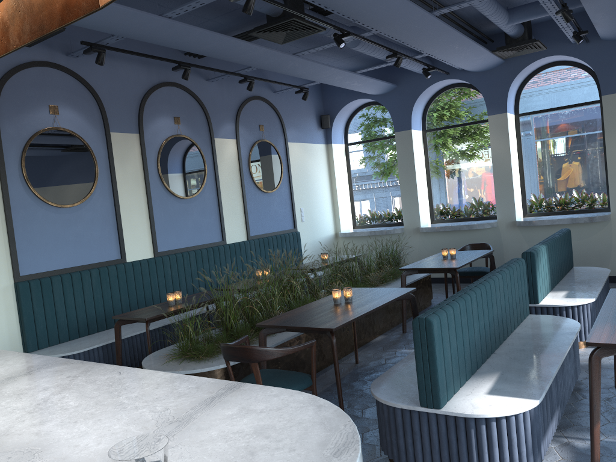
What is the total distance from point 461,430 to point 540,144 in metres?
6.85

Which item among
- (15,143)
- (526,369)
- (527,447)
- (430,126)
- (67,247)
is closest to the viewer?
(527,447)

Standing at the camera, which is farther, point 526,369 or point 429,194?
point 429,194

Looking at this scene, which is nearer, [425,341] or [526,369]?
[425,341]

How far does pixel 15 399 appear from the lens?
66.9 inches

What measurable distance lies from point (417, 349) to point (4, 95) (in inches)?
186

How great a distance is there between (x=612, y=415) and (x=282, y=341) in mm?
2486

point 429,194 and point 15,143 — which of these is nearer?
point 15,143

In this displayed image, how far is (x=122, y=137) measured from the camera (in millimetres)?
6347

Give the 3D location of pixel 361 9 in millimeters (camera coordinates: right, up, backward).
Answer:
(503, 2091, -5045)

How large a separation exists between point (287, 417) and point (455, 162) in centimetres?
857

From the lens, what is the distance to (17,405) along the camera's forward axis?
1.64m

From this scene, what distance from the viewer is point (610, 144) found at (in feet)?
24.8

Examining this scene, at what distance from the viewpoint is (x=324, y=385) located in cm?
471

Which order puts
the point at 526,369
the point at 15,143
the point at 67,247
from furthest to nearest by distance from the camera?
the point at 67,247
the point at 15,143
the point at 526,369

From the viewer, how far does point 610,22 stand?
6417mm

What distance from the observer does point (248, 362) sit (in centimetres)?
331

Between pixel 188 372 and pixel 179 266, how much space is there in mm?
3037

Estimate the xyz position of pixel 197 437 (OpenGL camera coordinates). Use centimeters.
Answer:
(-26, -49, -127)

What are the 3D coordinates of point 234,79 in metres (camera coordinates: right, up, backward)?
(-1.11, 2.30, -8.08)

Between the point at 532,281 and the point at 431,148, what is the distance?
494 centimetres

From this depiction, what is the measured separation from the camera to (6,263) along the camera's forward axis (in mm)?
5164

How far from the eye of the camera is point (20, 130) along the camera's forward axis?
17.6 feet
